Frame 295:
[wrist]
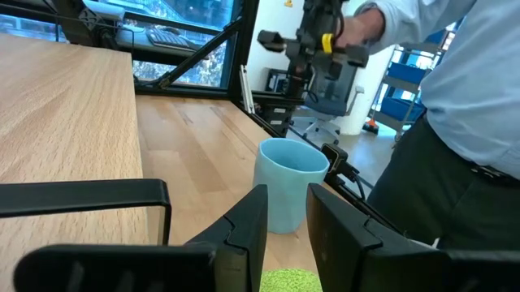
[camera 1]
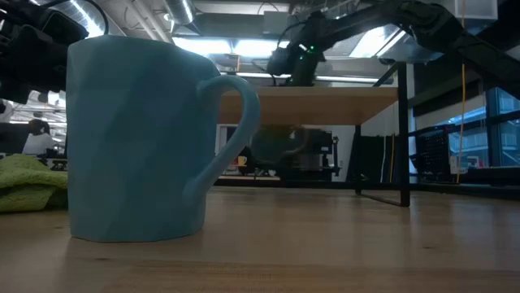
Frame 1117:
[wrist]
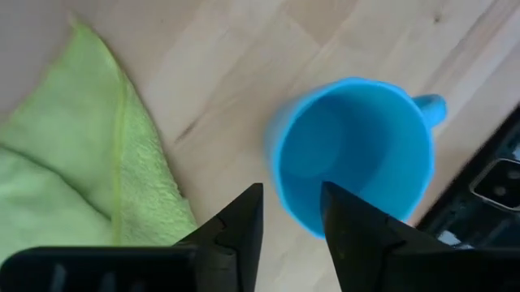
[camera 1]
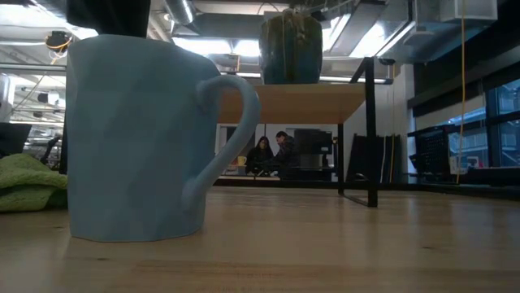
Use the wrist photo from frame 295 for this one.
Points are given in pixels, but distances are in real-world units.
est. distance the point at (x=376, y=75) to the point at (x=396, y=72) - 15.1 in
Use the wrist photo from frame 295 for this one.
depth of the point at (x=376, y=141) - 132.5 in
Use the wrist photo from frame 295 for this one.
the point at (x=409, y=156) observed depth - 18.8 in
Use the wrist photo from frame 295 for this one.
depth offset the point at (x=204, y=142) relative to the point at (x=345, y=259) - 17.5 in
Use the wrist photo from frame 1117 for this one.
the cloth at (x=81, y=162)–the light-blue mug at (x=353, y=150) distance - 8.2 in
